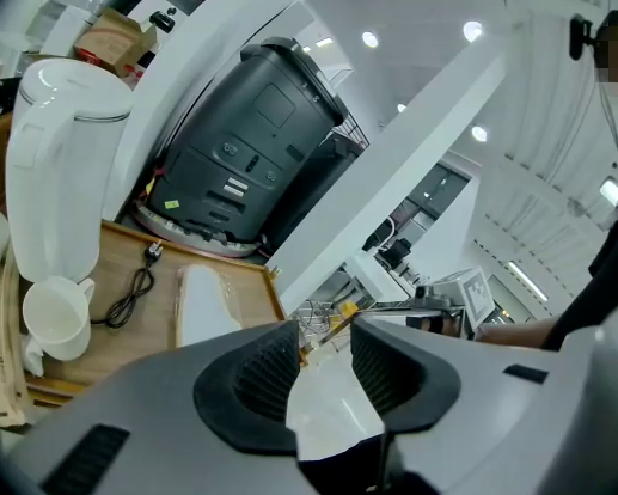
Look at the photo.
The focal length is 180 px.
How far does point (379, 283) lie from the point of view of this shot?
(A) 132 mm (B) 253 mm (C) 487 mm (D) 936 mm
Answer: (D) 936 mm
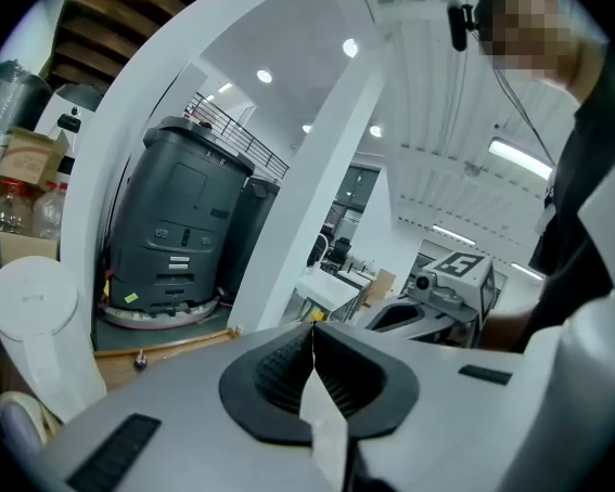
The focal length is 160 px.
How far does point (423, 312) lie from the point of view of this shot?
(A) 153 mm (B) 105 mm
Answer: (A) 153 mm
